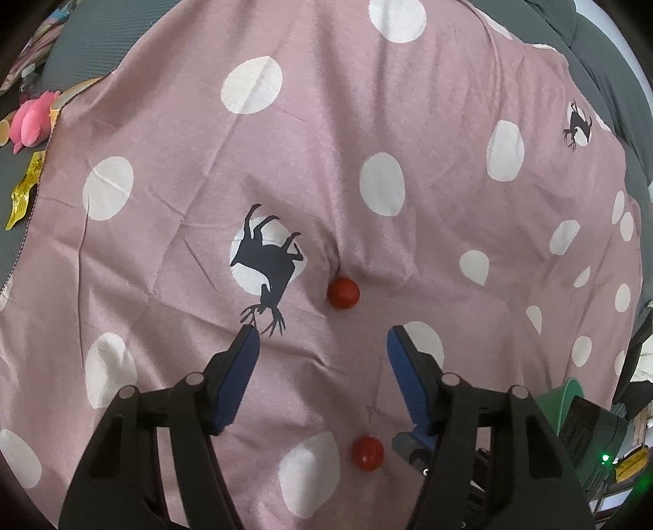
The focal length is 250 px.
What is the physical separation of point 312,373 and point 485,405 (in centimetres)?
12.7

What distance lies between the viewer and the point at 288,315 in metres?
0.185

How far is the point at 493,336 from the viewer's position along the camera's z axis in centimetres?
27.0

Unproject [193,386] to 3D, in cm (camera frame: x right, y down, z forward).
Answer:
(-4.5, 4.0, 6.9)

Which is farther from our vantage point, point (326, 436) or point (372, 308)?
point (372, 308)

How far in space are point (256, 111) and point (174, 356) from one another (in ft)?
0.773

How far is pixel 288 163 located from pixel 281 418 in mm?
216

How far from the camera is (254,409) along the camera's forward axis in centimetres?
14.8

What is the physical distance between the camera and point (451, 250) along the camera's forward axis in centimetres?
31.2

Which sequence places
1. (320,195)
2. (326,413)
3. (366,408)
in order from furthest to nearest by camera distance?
1. (320,195)
2. (366,408)
3. (326,413)

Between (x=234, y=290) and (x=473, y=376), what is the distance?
28.2 centimetres

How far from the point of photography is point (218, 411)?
0.206 ft

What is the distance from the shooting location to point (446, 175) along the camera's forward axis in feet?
0.831

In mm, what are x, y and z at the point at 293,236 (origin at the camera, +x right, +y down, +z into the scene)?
(-29, -26, 217)

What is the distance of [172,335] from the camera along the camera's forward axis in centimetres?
17.0

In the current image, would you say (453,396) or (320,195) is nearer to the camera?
(453,396)

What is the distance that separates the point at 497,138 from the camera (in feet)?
0.669
